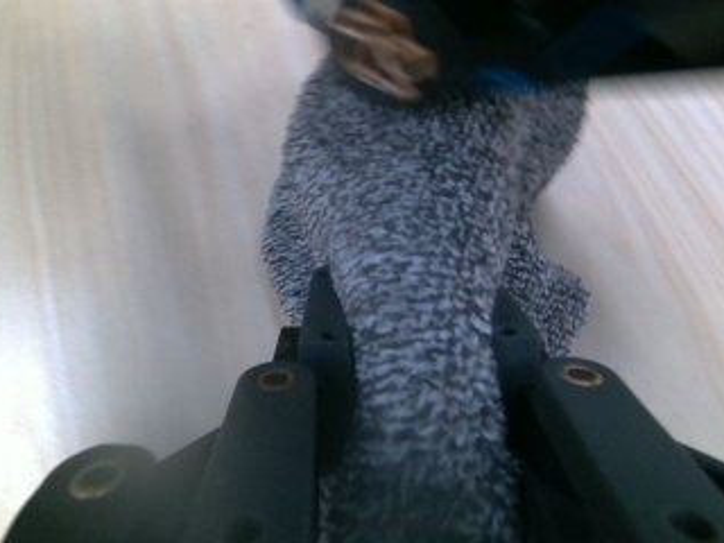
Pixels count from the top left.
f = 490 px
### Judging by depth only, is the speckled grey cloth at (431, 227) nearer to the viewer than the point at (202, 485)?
No

